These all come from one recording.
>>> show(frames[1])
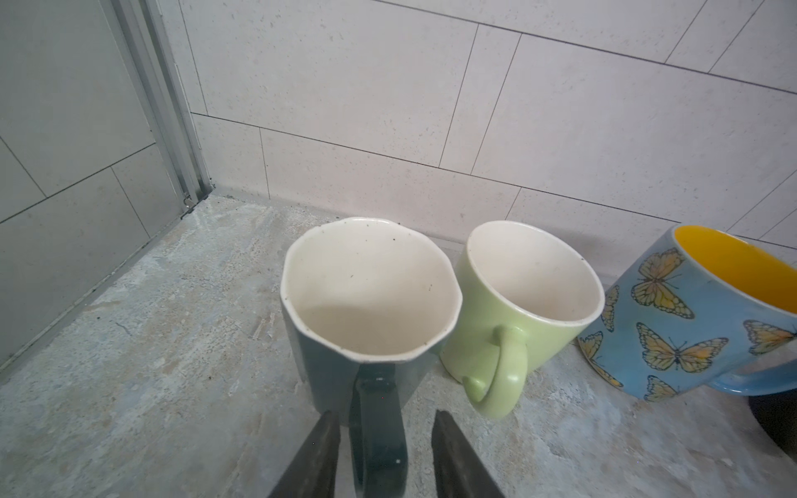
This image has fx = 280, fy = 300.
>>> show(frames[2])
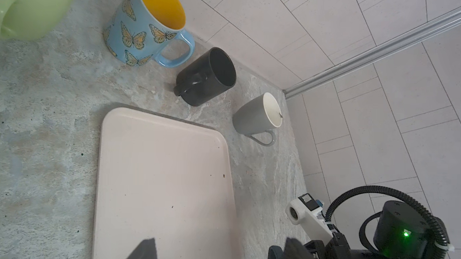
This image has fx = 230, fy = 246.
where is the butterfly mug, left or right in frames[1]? right
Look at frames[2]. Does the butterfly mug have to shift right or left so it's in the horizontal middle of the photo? right
